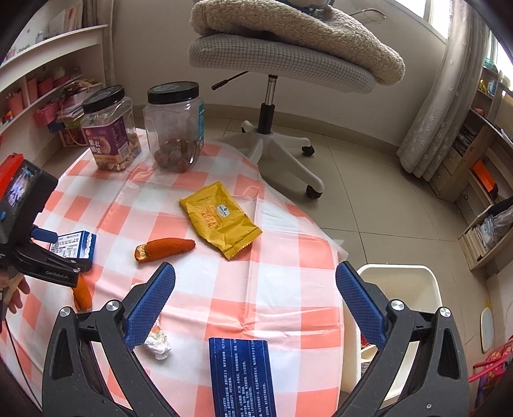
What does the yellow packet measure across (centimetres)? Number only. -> 7.1
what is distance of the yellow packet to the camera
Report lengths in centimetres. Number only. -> 28.3
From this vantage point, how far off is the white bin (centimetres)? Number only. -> 28.1
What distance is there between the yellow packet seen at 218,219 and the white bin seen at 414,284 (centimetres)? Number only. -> 39.5
